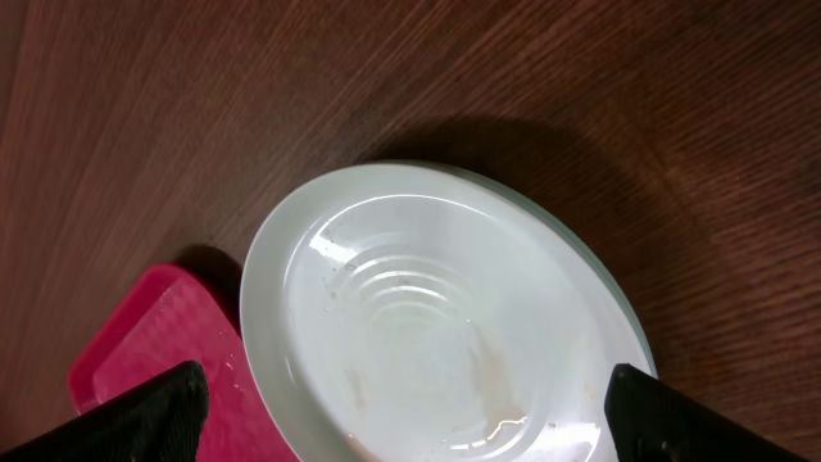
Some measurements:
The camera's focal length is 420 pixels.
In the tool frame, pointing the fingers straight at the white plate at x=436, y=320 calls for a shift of 1.3 cm to the right and 4.3 cm down.
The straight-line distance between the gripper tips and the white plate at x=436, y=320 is 9.2 cm.
